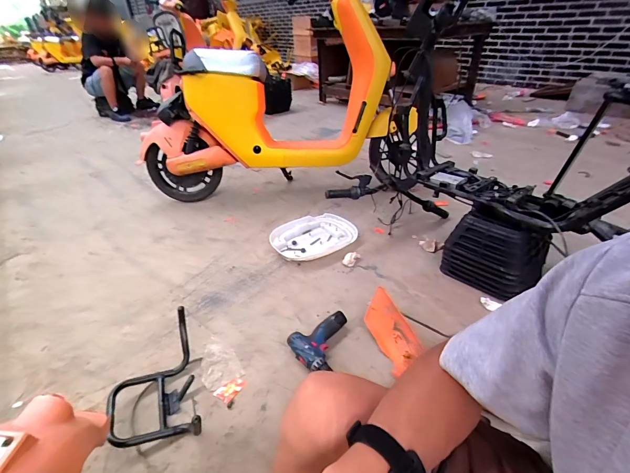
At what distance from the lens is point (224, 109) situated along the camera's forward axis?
1.414 metres

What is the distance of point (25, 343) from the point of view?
954mm

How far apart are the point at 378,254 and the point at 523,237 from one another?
0.477m

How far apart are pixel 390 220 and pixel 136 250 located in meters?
1.077

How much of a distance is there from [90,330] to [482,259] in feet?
4.045

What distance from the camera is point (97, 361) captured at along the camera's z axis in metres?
0.905

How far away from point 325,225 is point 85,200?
1.346 metres

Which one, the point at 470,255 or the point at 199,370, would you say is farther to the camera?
the point at 470,255

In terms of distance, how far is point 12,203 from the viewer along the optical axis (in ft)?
5.763

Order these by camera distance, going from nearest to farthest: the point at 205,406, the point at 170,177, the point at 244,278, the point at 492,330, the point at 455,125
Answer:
the point at 492,330, the point at 205,406, the point at 244,278, the point at 170,177, the point at 455,125

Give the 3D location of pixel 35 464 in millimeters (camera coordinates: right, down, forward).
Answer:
(-339, 276, 394)

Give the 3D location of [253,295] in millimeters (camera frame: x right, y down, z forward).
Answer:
(-208, 200, 1102)

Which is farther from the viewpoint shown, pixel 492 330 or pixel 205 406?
pixel 205 406

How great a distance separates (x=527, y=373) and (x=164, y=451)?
29.63 inches

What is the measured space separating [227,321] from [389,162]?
109.1 centimetres

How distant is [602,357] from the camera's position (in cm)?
20.9

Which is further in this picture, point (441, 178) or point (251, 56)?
point (251, 56)

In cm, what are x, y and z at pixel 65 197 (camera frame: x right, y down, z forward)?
(-137.3, -21.2, 178.6)

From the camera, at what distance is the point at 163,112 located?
1.418 m

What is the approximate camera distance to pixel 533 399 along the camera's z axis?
274 mm

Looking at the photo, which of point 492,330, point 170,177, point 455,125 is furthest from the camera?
point 455,125

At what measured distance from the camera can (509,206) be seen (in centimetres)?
99.3

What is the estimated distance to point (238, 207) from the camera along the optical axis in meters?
1.604
